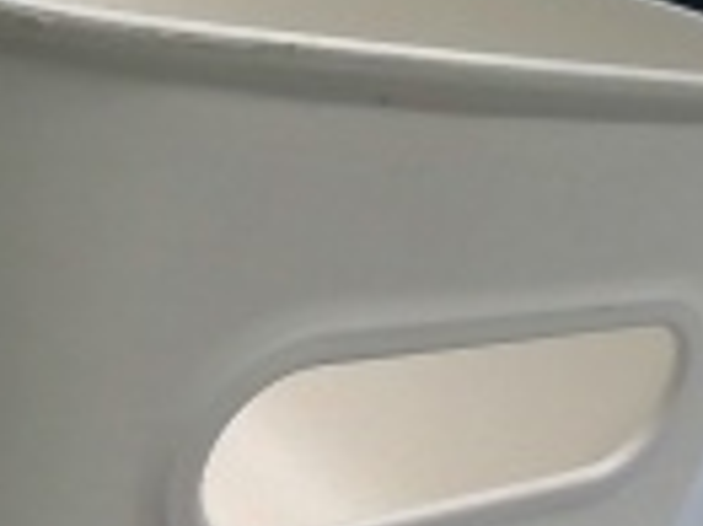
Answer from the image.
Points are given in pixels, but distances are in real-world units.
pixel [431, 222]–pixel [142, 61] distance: 4.5 cm.
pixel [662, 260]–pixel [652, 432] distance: 3.6 cm.
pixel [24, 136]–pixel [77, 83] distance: 0.7 cm.
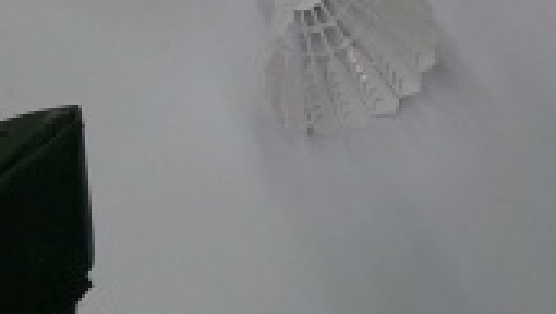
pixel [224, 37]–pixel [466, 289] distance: 13.5 cm.
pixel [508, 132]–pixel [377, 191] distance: 5.4 cm.
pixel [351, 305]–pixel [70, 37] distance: 15.6 cm.
